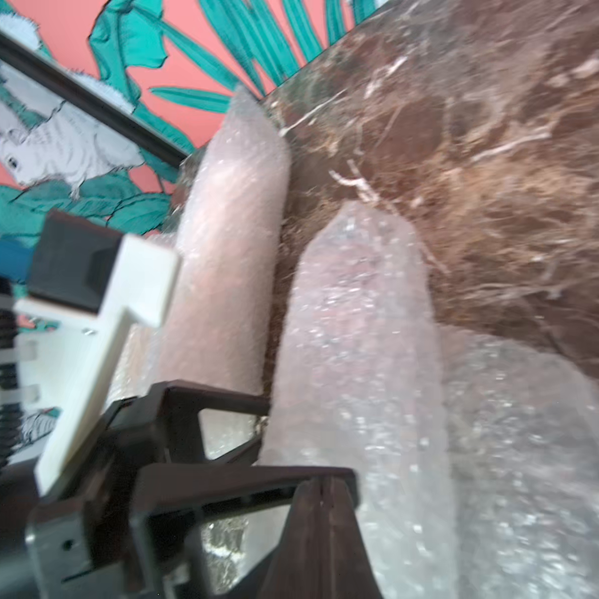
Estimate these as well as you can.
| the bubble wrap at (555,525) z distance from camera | 14.0 cm. |
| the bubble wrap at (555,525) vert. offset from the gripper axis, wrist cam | 5.1 cm down. |
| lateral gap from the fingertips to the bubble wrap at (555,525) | 9.9 cm right. |
